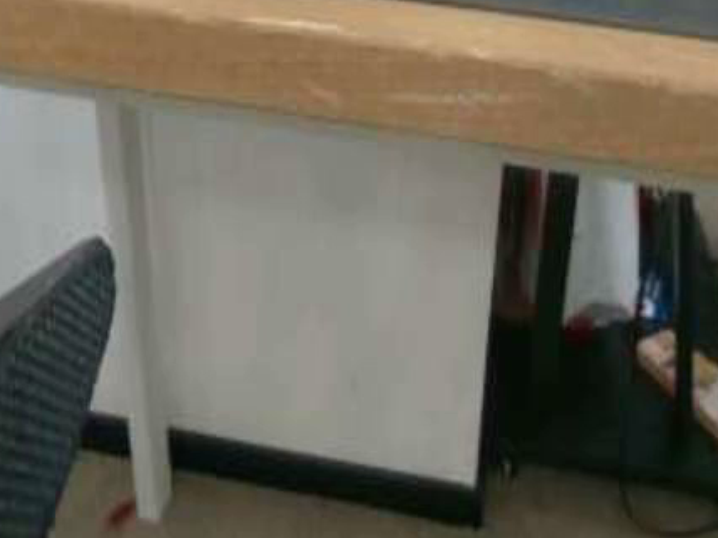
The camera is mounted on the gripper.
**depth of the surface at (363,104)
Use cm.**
Roughly 25.1cm

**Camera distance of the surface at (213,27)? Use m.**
Roughly 0.251m

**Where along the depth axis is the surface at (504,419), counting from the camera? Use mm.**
Roughly 1176mm

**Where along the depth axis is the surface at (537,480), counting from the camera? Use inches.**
Roughly 47.3in

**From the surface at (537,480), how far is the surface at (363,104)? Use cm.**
Roughly 101.8cm

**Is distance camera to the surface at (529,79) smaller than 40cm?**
Yes

